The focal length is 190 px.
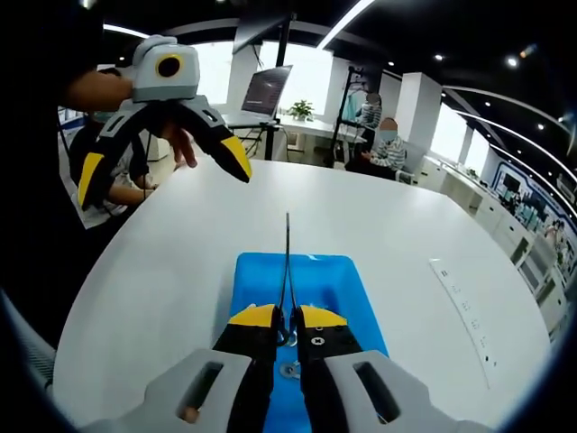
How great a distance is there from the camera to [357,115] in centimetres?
150.8

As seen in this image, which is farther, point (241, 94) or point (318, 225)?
point (241, 94)

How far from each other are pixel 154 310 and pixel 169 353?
0.05 meters

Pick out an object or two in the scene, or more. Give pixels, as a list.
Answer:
- tweezers (287, 253)

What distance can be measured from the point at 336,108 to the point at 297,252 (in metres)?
4.29

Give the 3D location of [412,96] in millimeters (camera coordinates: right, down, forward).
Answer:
(2536, -2550, 2690)

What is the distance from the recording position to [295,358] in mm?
145

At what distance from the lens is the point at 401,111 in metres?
3.10

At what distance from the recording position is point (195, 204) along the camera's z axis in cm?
33.9

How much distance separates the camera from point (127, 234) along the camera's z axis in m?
0.23

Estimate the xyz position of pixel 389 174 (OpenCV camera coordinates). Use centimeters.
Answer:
(106.9, -49.5, 180.6)

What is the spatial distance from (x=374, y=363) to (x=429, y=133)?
4644 millimetres

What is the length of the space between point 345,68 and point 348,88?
9.160ft

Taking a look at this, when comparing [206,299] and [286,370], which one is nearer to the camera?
[286,370]

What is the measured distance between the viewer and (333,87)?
3.33m

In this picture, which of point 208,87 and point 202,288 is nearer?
point 202,288

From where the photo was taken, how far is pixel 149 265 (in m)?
0.20

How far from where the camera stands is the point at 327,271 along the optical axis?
20.8cm
